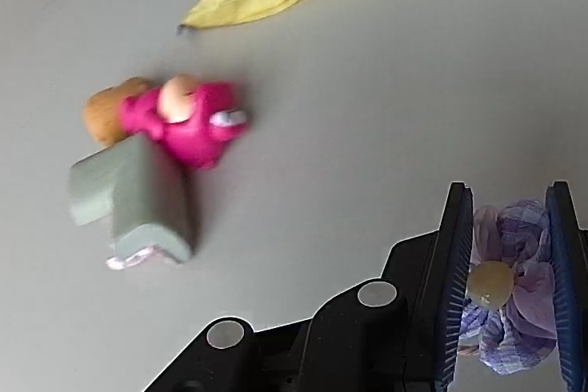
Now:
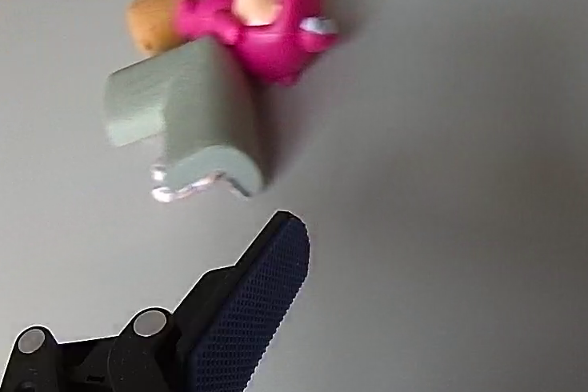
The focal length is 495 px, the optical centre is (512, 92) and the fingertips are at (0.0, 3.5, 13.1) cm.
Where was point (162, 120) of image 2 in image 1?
[111, 203]
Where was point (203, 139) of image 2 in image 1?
[137, 219]
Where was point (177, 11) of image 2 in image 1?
[121, 109]
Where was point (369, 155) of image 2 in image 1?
[272, 225]
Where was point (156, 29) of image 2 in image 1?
[108, 123]
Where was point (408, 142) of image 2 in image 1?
[302, 213]
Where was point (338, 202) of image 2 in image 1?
[251, 265]
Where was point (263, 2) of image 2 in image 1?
[181, 101]
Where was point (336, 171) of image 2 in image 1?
[249, 239]
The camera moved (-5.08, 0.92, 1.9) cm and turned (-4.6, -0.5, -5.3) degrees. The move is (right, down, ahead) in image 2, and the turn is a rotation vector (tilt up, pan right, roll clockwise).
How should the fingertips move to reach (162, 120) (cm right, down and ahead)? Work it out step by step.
Match in image 1: (111, 203)
Lens distortion: too large to triangulate
Depth by eye ≈ 13.8 cm
Right of the camera ≈ -12.0 cm
Down from the camera ≈ 0.9 cm
From the fingertips = (right, down, depth) - fingertips = (-12.0, 0.9, 13.8) - (0.0, 3.5, 13.1) = (-12.0, -2.6, 0.7) cm
Would the fingertips close on that exact spot? no
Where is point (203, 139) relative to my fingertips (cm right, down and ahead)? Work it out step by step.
Match in image 1: (137, 219)
Lens distortion: too large to triangulate
Depth by eye ≈ 13.0 cm
Right of the camera ≈ -9.5 cm
Down from the camera ≈ 1.4 cm
From the fingertips = (right, down, depth) - fingertips = (-9.5, 1.4, 13.0) - (0.0, 3.5, 13.1) = (-9.5, -2.1, -0.1) cm
Would the fingertips close on that exact spot? no
